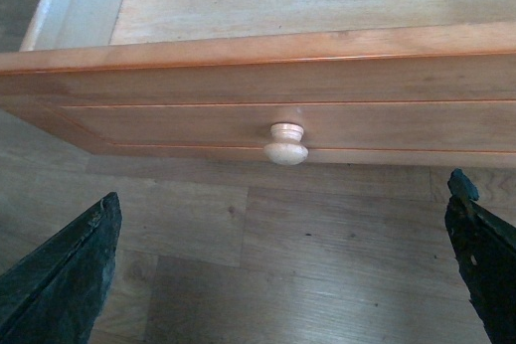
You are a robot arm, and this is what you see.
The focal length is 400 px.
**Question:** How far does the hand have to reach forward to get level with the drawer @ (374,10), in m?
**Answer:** 0.209 meters

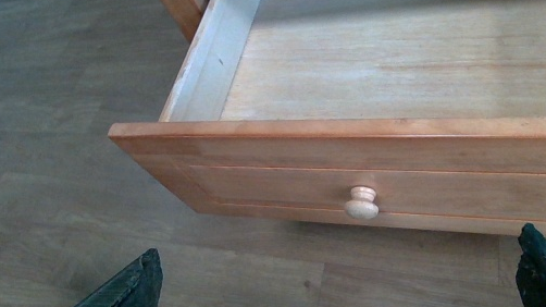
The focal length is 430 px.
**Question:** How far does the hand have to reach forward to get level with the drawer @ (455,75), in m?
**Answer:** 0.307 meters

